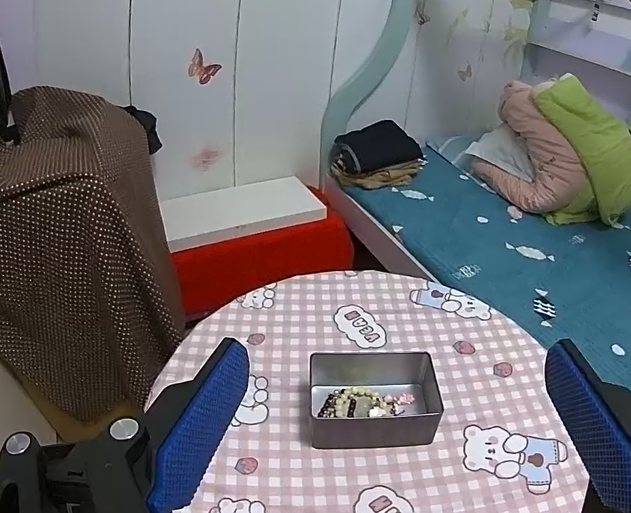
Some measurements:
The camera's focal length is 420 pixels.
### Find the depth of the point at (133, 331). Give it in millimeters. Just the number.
872

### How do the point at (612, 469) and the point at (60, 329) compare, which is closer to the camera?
point at (612, 469)

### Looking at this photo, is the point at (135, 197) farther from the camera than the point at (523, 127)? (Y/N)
N

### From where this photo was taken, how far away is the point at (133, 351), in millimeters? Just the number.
886

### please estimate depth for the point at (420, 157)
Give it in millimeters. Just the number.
1601

